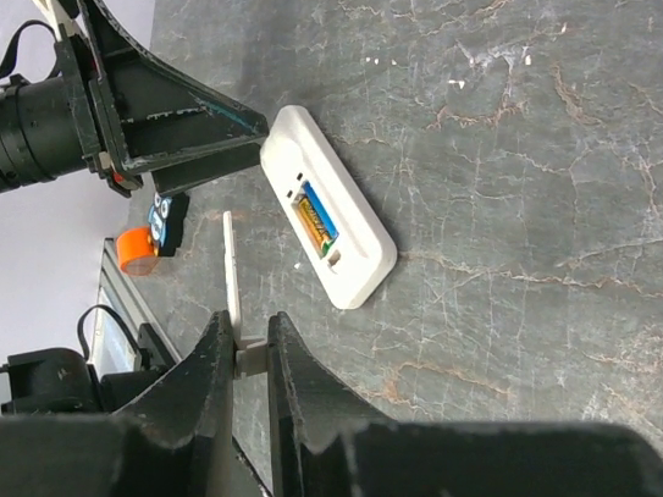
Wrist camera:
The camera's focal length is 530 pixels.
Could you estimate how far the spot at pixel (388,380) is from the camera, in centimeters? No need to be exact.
28 centimeters.
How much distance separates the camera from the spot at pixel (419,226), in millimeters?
I'd say 263 millimeters.
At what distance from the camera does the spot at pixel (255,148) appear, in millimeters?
Around 355 millimeters.
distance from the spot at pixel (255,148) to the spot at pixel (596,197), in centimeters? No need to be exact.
That's roughly 22 centimeters.
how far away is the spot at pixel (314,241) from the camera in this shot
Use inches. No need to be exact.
Approximately 12 inches.
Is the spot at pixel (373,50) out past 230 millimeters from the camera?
Yes.
